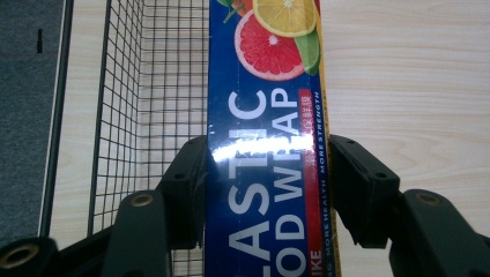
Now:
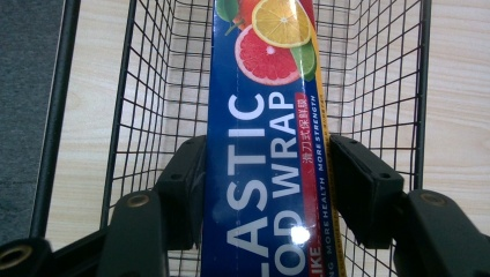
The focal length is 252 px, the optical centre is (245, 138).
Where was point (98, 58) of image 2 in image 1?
[83, 123]
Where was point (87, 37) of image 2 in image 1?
[73, 108]
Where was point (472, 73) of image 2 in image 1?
[379, 97]
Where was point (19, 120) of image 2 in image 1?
[18, 176]
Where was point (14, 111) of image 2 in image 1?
[14, 168]
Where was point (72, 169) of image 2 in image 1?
[66, 213]
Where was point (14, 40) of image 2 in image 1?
[13, 103]
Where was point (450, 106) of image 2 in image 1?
[366, 126]
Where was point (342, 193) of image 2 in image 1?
on the gripper
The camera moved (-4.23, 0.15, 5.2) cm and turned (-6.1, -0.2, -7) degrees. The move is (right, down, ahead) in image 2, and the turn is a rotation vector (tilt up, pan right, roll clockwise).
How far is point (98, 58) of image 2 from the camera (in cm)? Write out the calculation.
Same point in image 1: (83, 123)
Lens distortion: small
Corrected for the turn = (83, 123) rotated by (6.1, 0.2, 7) degrees = (86, 76)
Disparity in y = 76 - 58 = 18 px
Pixels from centre = 76 - 138 = -62 px
Depth = (focal length * move down - pixels from centre * move ahead) / disparity = (252 * 0.15 - (-62) * 5.2) / 18 = (37.8 - (-322.4)) / 18 = 360.2 / 18 = 20.0 cm
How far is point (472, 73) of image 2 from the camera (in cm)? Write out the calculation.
Same point in image 1: (379, 97)
Lens distortion: small
Corrected for the turn = (379, 97) rotated by (6.1, 0.2, 7) degrees = (389, 86)
Disparity in x = 389 - 472 = -83 px
Pixels from centre = 389 - 245 = 144 px
Depth = (focal length * move right - pixels from centre * move ahead) / disparity = (252 * (-4.23) - 144 * 5.2) / (-83) = (-1065.96 - 748.8) / (-83) = -1814.76 / (-83) = 21.9 cm
